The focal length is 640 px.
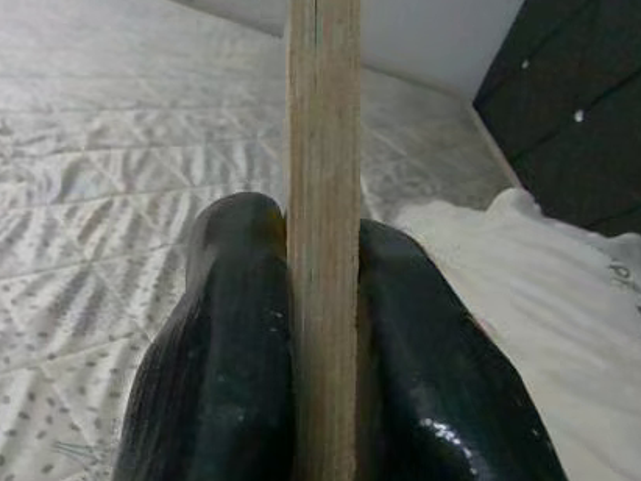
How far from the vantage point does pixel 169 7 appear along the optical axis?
1.268 metres

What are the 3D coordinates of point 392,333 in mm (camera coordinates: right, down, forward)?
(7, 9, 66)

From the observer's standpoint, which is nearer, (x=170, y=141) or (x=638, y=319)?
(x=638, y=319)

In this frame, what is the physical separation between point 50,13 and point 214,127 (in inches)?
15.66

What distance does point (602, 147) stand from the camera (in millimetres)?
957

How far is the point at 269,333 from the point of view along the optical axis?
0.064m

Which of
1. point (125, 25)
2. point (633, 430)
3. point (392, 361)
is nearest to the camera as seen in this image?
point (392, 361)

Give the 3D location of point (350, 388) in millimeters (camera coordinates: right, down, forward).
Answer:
(3, 16, 72)

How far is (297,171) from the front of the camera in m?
0.073

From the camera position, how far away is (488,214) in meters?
0.690

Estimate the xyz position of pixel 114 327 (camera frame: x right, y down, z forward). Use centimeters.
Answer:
(-17.7, 7.4, 53.8)

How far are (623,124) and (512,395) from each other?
3.192 feet

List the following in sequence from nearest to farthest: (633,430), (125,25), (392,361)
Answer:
(392,361)
(633,430)
(125,25)

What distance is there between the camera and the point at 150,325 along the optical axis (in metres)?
0.555

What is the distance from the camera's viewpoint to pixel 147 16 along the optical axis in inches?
46.44

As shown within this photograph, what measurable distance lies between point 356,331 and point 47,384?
0.457 metres

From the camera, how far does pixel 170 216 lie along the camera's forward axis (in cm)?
69.4

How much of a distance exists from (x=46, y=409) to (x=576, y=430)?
0.366 meters

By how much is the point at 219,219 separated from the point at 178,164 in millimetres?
723

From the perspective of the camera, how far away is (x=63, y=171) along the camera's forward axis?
26.92 inches

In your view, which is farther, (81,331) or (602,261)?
(602,261)

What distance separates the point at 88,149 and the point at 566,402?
570 millimetres

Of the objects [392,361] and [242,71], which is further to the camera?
[242,71]
